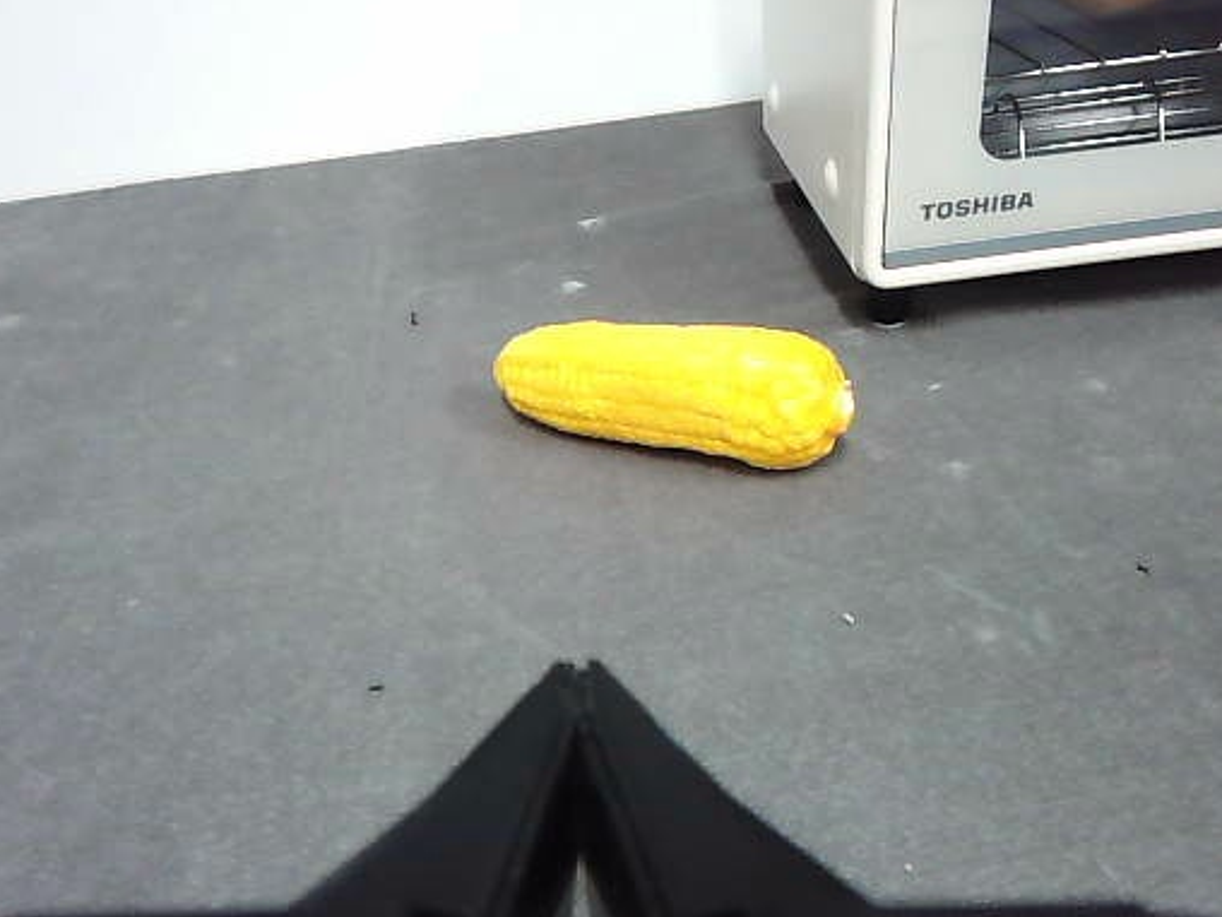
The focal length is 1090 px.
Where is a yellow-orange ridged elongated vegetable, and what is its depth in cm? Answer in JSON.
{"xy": [677, 393], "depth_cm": 36.6}
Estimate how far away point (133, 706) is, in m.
0.314
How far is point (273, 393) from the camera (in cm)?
46.8
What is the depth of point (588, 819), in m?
0.111
